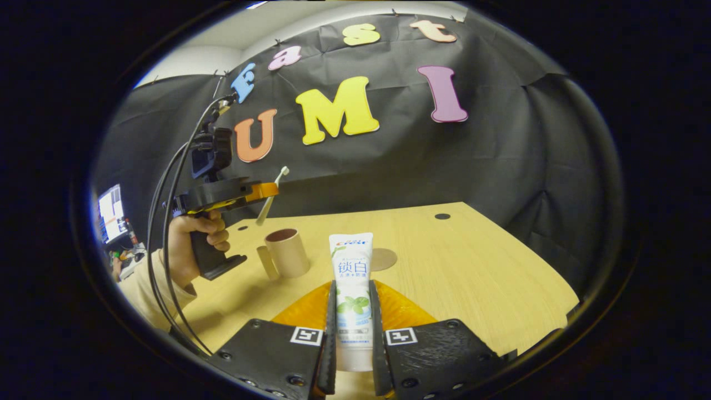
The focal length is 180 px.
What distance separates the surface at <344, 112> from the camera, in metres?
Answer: about 0.663 metres
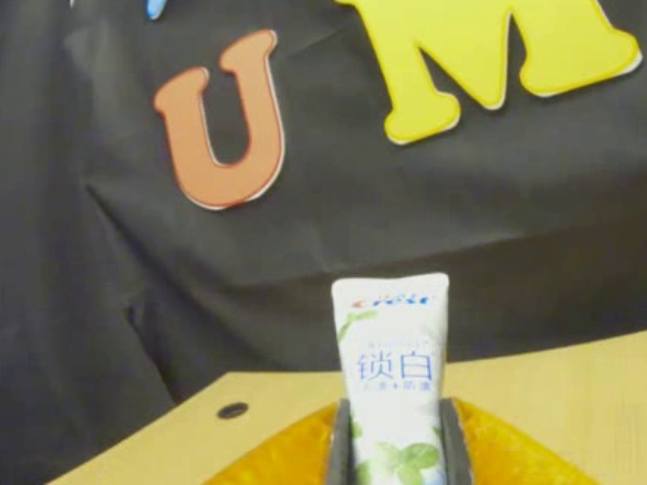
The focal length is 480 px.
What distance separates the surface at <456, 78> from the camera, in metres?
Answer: about 0.550 metres
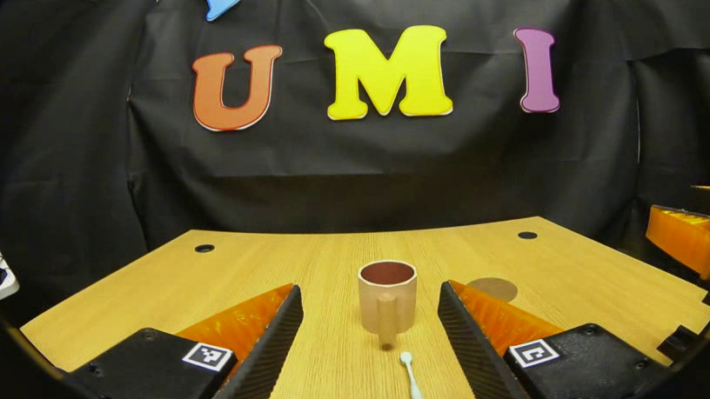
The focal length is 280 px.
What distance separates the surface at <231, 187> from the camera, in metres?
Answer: about 0.734 metres
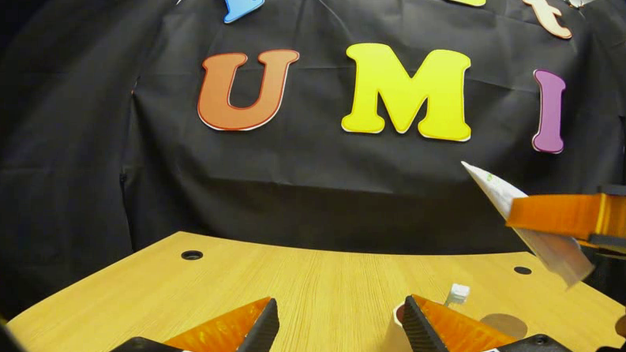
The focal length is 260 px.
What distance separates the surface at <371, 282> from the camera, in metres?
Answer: about 0.430 metres
